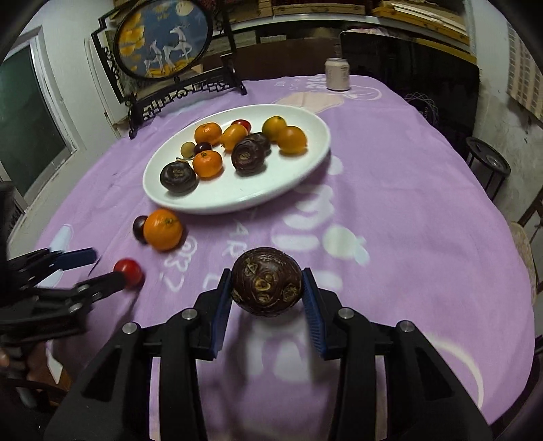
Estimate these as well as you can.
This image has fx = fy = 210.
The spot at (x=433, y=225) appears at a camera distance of 155 mm.
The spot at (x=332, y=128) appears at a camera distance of 298 mm.
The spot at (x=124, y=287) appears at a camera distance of 148 mm.
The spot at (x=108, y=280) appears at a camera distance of 131 mm.
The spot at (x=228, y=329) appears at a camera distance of 137 mm.
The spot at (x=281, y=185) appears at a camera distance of 178 mm.
